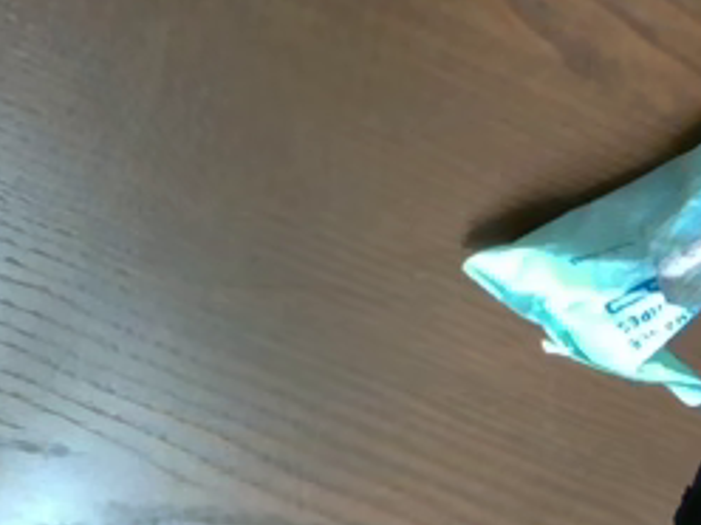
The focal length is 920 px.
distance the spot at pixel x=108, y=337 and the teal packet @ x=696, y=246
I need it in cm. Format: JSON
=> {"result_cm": 19}
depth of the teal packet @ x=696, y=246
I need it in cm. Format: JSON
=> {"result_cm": 30}
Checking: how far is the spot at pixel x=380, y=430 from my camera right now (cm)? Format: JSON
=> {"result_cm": 33}
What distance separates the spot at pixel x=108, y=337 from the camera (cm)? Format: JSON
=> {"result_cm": 30}
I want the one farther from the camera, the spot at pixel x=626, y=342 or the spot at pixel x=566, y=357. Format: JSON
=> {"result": "spot at pixel x=566, y=357"}
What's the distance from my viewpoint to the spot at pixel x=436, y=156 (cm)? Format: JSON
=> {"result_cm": 31}
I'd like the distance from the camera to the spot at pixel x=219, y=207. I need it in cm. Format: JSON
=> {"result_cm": 30}
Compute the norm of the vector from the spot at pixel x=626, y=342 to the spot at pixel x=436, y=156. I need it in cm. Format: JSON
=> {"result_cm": 8}
